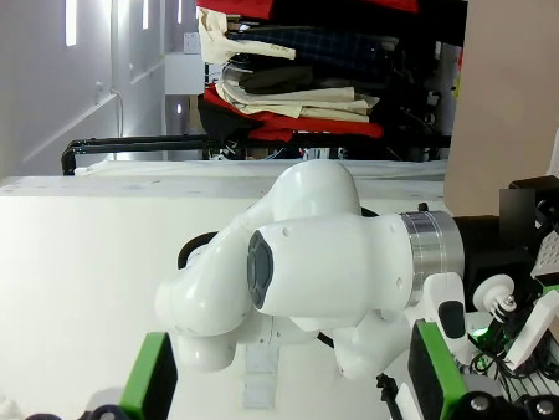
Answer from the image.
Input: Camera-to-surface at [90, 389] range?
Options: 11.55 m | 2.45 m | 6.89 m | 4.11 m
Output: 2.45 m
Input: How far back from the lens is the surface at [101, 24]?
Options: 5.19 m | 3.63 m
Output: 3.63 m
Input: how far away is the surface at [1, 400] from the camera in this shot
Options: 4.98 m | 1.28 m | 2.52 m
Output: 2.52 m
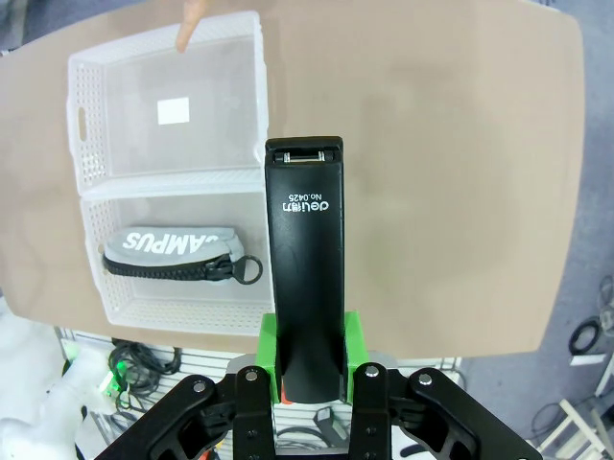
Input: Camera-to-surface at [597, 151] range?
Options: 1.23 m | 1.84 m
Output: 1.23 m
Input: How far back from the lens is the surface at [259, 103]?
Options: 0.80 m | 0.38 m | 0.26 m | 0.55 m
Output: 0.38 m
Input: how far away is the surface at [559, 428] from the camera in this shot
Options: 2.28 m | 1.61 m
Output: 1.61 m
